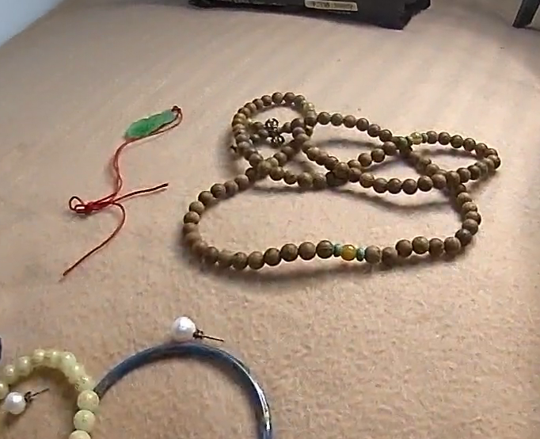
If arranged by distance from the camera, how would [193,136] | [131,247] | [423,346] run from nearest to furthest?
1. [423,346]
2. [131,247]
3. [193,136]

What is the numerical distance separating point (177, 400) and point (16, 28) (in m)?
0.604

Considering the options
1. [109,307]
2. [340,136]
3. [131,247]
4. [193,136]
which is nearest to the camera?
[109,307]

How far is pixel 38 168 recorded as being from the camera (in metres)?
0.277

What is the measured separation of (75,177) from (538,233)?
0.234 meters

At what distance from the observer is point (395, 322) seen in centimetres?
15.9

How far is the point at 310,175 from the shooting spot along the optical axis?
216 mm

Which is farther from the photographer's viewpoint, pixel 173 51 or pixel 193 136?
pixel 173 51

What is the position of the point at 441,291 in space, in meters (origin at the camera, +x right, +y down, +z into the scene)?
(0.061, 0.024, 0.166)

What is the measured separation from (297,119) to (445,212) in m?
0.090

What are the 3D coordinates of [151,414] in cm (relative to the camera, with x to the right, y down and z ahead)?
(-4.0, 6.2, 14.8)

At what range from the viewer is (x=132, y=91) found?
32.8cm

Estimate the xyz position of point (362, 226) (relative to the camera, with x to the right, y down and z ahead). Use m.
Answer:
(0.037, 0.002, 0.195)

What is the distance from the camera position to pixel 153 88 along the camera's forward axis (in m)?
0.325

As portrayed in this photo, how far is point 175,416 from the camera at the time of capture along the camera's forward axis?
0.146 m

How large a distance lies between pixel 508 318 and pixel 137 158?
20.0cm

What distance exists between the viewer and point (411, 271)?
17.4 centimetres

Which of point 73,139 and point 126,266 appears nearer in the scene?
point 126,266

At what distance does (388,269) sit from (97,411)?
117mm

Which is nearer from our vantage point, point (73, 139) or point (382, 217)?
point (382, 217)

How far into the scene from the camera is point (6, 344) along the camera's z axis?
0.594 feet

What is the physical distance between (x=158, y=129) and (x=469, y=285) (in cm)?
19.5

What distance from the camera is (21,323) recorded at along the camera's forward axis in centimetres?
18.8
